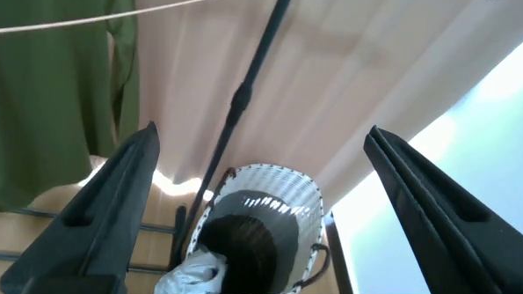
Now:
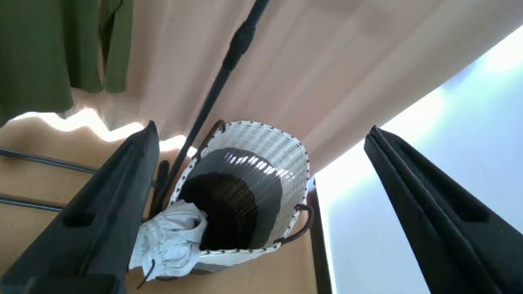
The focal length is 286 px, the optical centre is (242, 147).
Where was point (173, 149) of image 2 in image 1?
[189, 192]
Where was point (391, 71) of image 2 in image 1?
[395, 103]
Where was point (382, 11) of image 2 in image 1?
[378, 50]
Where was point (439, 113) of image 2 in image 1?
[452, 138]
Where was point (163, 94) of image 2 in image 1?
[176, 143]
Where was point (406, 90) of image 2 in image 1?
[413, 118]
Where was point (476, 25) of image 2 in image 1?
[473, 53]
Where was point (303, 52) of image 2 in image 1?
[306, 93]
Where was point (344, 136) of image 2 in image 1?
[355, 169]
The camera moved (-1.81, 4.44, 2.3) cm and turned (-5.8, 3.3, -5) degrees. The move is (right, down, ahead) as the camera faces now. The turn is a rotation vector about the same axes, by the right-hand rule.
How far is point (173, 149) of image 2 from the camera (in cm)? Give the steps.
In image 1: (189, 192)
Lens distortion: small
Without the rotation = (189, 192) rotated by (5.8, -3.3, 5) degrees = (170, 158)
Parallax in y = 158 - 149 = 9 px, too small to triangulate
Depth by eye ~ 122.4 cm
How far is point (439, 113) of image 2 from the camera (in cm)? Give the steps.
In image 1: (452, 138)
Lens distortion: small
Without the rotation = (452, 138) rotated by (5.8, -3.3, 5) degrees = (430, 127)
Parallax in y = 127 - 113 = 14 px
Pixels from centre = 127 - 147 = -20 px
Depth = (focal length * move down - pixels from centre * move ahead) / parallax = (286 * 4.44 - (-20) * 2.3) / 14 = (1269.84 - (-46)) / 14 = 1315.84 / 14 = 94.0 cm
